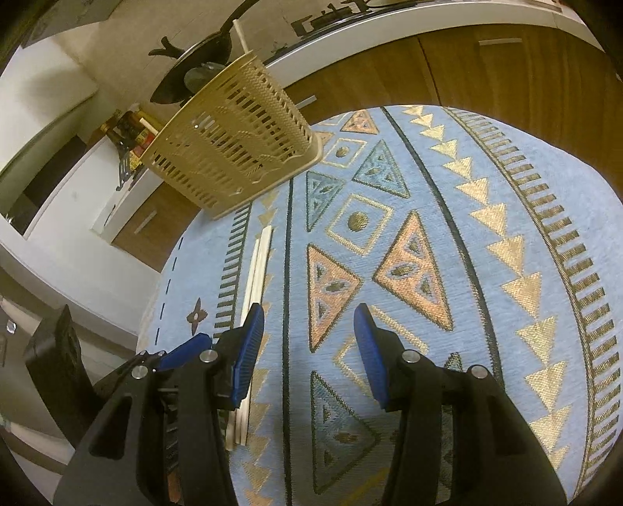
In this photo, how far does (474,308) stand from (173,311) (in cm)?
32.6

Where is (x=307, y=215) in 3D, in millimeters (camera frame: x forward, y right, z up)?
(220, -2, 35)

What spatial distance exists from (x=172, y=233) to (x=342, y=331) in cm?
64.0

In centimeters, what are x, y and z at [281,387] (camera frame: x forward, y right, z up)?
(14.8, -2.0, -9.4)

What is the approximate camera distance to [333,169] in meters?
0.235

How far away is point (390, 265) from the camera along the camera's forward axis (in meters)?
0.152

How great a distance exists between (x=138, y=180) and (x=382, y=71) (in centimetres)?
57.8

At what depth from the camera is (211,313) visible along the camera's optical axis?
0.751ft

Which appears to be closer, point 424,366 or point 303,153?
point 424,366

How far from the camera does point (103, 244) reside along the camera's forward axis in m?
0.583

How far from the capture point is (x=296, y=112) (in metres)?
0.235

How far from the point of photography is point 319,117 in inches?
15.70

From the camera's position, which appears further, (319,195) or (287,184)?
(287,184)

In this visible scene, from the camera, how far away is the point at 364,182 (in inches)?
7.93

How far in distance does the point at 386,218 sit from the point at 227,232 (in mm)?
199

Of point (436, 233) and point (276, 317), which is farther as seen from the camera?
point (276, 317)

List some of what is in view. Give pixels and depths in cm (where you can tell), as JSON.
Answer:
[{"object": "basket", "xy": [233, 143], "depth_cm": 22.8}, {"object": "chopstick", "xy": [241, 35]}]

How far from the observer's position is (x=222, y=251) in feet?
0.900
